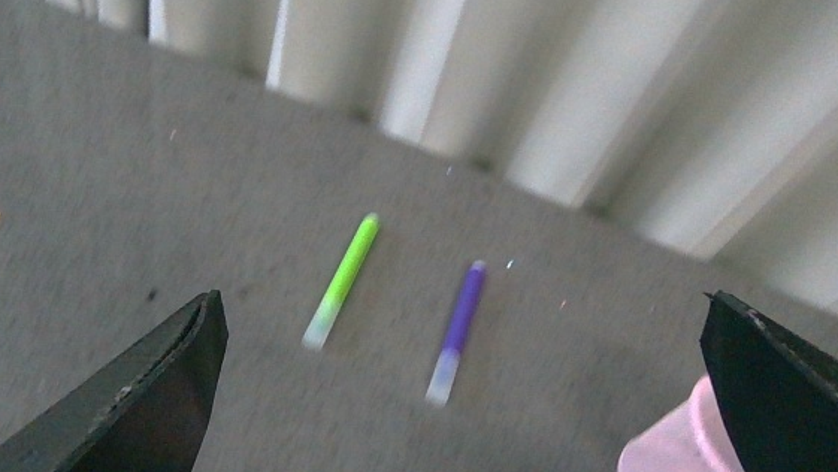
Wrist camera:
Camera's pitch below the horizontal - 44 deg
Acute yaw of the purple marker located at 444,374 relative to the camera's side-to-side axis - 73 deg
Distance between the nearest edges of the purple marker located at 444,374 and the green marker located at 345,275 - 0.081 m
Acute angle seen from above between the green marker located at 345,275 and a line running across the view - 74 deg
